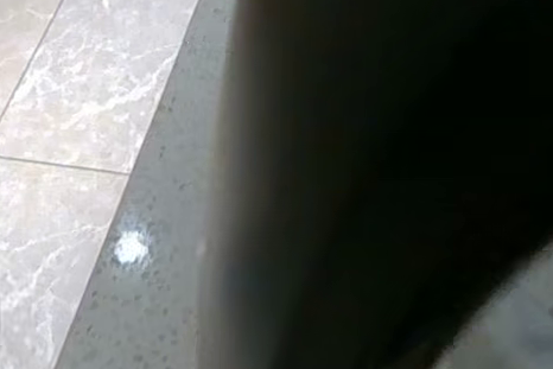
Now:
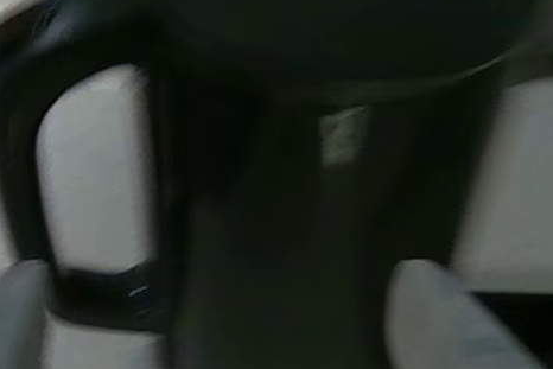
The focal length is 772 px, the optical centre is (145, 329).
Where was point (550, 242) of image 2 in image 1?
out of view
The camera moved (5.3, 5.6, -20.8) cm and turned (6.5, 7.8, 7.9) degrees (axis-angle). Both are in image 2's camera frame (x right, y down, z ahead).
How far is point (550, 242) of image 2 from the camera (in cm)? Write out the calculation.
Same point in image 1: out of view, so can't triangulate
Depth by eye ~ 44.1 cm
